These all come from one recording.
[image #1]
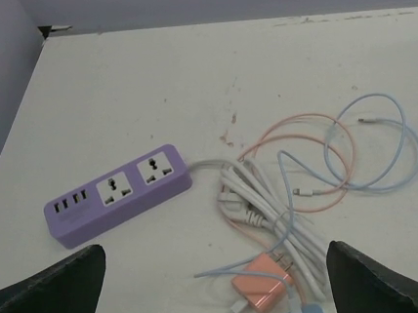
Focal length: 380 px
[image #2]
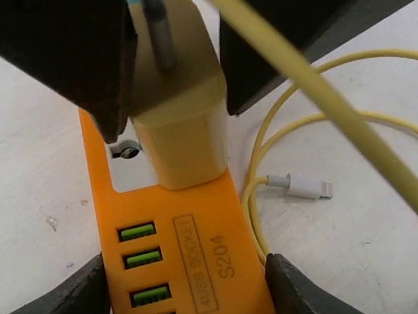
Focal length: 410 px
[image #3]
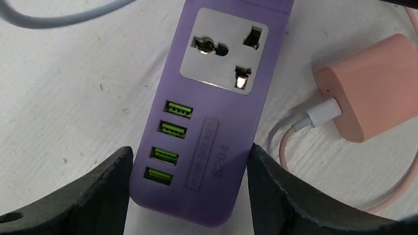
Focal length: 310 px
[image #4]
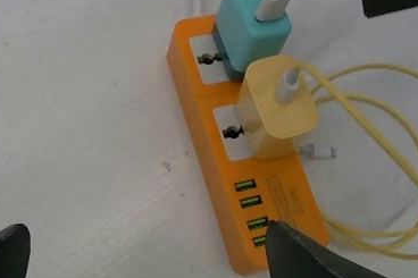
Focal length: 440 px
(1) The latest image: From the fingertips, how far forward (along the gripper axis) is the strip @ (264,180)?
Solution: 0.073 meters or so.
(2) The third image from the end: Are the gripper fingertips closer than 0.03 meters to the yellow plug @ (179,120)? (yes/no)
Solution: No
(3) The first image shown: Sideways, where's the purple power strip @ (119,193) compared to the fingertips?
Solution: For the purple power strip @ (119,193): 0.118 meters left.
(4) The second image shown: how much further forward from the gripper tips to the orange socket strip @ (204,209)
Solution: Close to 0.006 meters.
